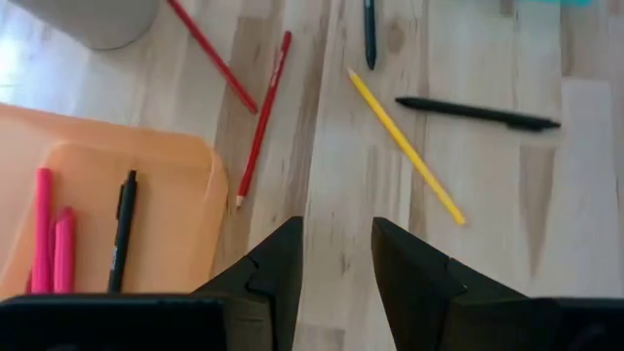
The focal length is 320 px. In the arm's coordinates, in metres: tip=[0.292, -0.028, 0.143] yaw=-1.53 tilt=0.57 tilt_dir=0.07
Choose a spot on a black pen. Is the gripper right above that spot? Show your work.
Black pen: pixel (519, 121)
Spot straight below the gripper: (330, 242)
Offset right in the picture ≈ 0.167 m
Offset up in the picture ≈ 0.104 m
Picture right, in the arm's axes = (cos(yaw), sin(yaw)) = (cos(-1.53), sin(-1.53)) = (0.041, -0.999)
Picture up, in the arm's axes = (-sin(yaw), cos(yaw)) = (0.999, 0.041)
Move = offset right × picture right + offset up × picture up = 0.167 × (0.041, -0.999) + 0.104 × (0.999, 0.041) = (0.111, -0.163) m
New position = tip + move = (0.292, -0.028) + (0.111, -0.163) = (0.403, -0.191) m
Distance to move = √(0.111² + (-0.163)²) = 0.197 m
Lined up (within 0.02 m)? 0.197 ≥ 0.02, so no
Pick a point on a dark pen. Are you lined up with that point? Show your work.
Dark pen: pixel (371, 22)
Spot straight below the gripper: (330, 242)
Offset right in the picture ≈ 0.041 m
Offset up in the picture ≈ 0.204 m
Picture right, in the arm's axes = (cos(yaw), sin(yaw)) = (cos(-1.53), sin(-1.53)) = (0.041, -0.999)
Picture up, in the arm's axes = (-sin(yaw), cos(yaw)) = (0.999, 0.041)
Move = offset right × picture right + offset up × picture up = 0.041 × (0.041, -0.999) + 0.204 × (0.999, 0.041) = (0.205, -0.033) m
New position = tip + move = (0.292, -0.028) + (0.205, -0.033) = (0.497, -0.061) m
Distance to move = √(0.205² + (-0.033)²) = 0.208 m
Lined up (within 0.02 m)? 0.208 ≥ 0.02, so no
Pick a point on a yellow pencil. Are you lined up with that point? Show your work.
Yellow pencil: pixel (388, 123)
Spot straight below the gripper: (330, 242)
Offset right in the picture ≈ 0.052 m
Offset up in the picture ≈ 0.104 m
Picture right, in the arm's axes = (cos(yaw), sin(yaw)) = (cos(-1.53), sin(-1.53)) = (0.041, -0.999)
Picture up, in the arm's axes = (-sin(yaw), cos(yaw)) = (0.999, 0.041)
Move = offset right × picture right + offset up × picture up = 0.052 × (0.041, -0.999) + 0.104 × (0.999, 0.041) = (0.106, -0.048) m
New position = tip + move = (0.292, -0.028) + (0.106, -0.048) = (0.398, -0.076) m
Distance to move = √(0.106² + (-0.048)²) = 0.116 m
Lined up (within 0.02 m)? 0.116 ≥ 0.02, so no
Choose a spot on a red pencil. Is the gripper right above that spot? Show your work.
Red pencil: pixel (269, 97)
Spot straight below the gripper: (330, 242)
Offset right in the picture ≈ -0.054 m
Offset up in the picture ≈ 0.128 m
Picture right, in the arm's axes = (cos(yaw), sin(yaw)) = (cos(-1.53), sin(-1.53)) = (0.041, -0.999)
Picture up, in the arm's axes = (-sin(yaw), cos(yaw)) = (0.999, 0.041)
Move = offset right × picture right + offset up × picture up = -0.054 × (0.041, -0.999) + 0.128 × (0.999, 0.041) = (0.126, 0.059) m
New position = tip + move = (0.292, -0.028) + (0.126, 0.059) = (0.418, 0.031) m
Distance to move = √(0.126² + 0.059²) = 0.139 m
Lined up (within 0.02 m)? 0.139 ≥ 0.02, so no
